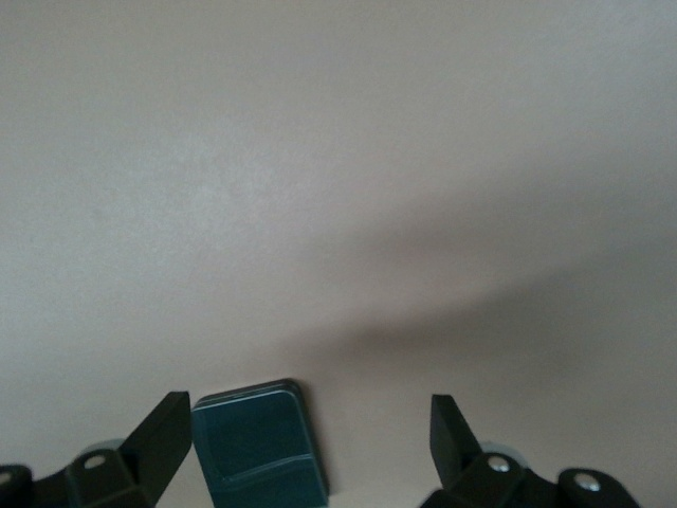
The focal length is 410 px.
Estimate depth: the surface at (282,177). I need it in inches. Maybe 9.6 inches.
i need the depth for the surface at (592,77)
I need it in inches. Roughly 9.0 inches from the viewpoint.
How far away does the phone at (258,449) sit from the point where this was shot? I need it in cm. It's about 25.1 centimeters away.
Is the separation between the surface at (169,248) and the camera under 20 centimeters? No.
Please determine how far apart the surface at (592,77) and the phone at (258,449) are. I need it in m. Approximately 0.293 meters.
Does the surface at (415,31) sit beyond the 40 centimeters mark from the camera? No.
